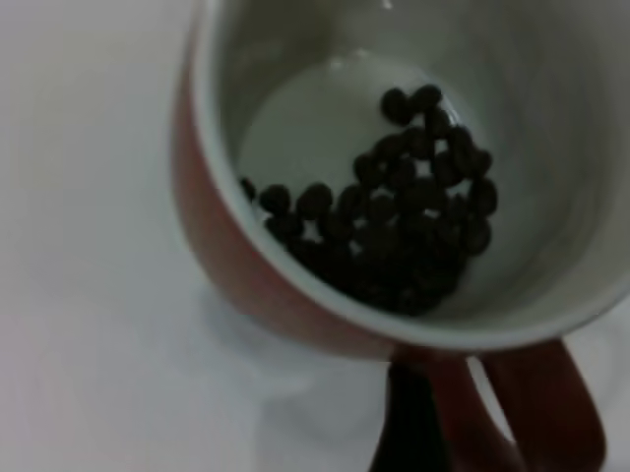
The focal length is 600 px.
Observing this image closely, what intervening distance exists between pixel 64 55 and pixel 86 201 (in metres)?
0.04

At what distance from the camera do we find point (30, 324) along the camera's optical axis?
6.79 inches

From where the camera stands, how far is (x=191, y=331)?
17.9 centimetres

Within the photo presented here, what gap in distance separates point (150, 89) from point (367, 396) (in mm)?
115

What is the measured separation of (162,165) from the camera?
0.18 m

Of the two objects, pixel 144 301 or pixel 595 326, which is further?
pixel 595 326

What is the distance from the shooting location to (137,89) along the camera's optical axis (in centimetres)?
18.1

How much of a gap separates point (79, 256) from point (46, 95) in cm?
4.8

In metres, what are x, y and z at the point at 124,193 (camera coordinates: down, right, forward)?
(-0.014, -0.055, 0.179)

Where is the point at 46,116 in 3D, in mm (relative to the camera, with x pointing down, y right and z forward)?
(-36, -77, 176)

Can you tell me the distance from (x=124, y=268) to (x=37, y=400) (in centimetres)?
4.4

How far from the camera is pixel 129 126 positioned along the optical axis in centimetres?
18.0

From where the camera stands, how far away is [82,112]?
17.8cm

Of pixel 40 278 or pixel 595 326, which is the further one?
pixel 595 326

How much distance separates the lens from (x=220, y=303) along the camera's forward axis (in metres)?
0.18

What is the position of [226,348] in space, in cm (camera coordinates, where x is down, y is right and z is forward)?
(3.2, -2.5, 18.0)

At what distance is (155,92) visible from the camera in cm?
18.2

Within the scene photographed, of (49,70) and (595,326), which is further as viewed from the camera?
(595,326)

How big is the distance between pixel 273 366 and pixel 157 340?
0.115 ft

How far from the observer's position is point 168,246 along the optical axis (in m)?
0.18

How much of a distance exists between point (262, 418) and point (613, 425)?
11.6 centimetres
